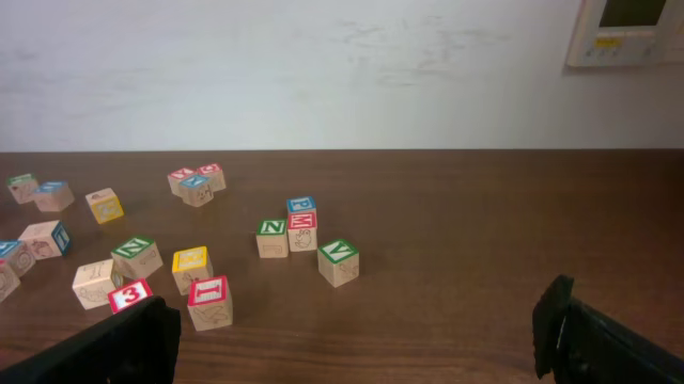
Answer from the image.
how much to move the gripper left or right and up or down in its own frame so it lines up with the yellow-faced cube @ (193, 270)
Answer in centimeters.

13.6 centimeters to the left, then 12.9 centimeters down.

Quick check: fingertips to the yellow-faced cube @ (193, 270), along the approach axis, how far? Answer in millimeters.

Roughly 188 millimeters.

